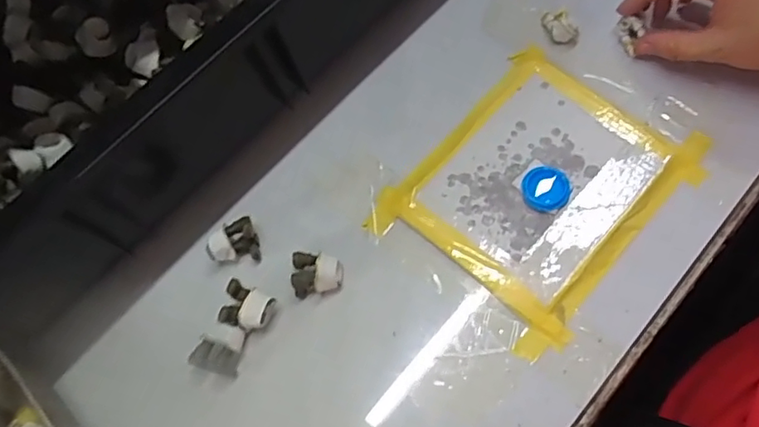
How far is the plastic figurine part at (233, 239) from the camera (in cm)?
35.0
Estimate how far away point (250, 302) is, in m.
0.325
